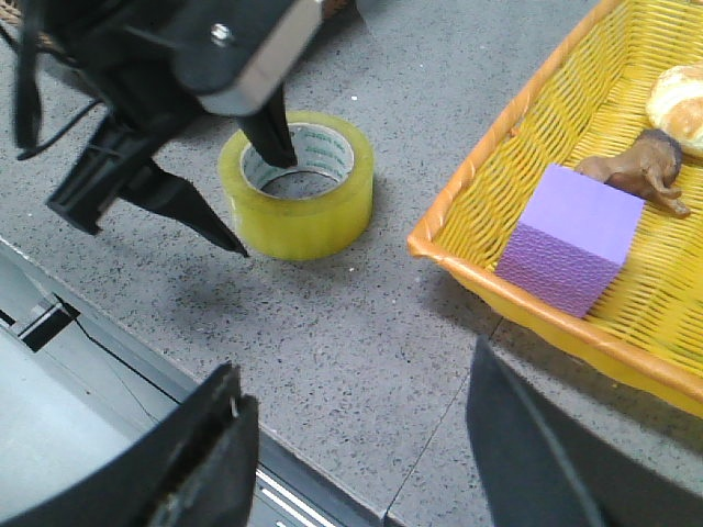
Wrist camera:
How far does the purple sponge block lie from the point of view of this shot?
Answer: Around 30.1 cm.
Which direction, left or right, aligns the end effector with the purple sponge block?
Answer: Right.
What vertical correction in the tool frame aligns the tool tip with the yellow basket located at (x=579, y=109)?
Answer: Up by 2.2 cm.
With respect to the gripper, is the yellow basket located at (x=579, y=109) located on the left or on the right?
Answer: Right.
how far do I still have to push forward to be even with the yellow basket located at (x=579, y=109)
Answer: Around 36.8 cm.
